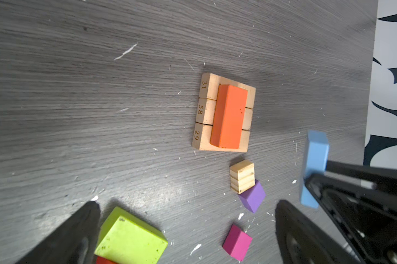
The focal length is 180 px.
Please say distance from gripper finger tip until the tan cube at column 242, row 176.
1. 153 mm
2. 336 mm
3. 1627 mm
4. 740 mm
1.
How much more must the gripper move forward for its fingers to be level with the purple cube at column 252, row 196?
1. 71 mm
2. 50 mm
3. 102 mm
3.
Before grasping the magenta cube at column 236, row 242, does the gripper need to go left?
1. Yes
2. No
2.
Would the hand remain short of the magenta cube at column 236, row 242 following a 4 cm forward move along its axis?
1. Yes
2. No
1.
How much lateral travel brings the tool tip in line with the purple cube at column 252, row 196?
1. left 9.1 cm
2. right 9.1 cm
2.
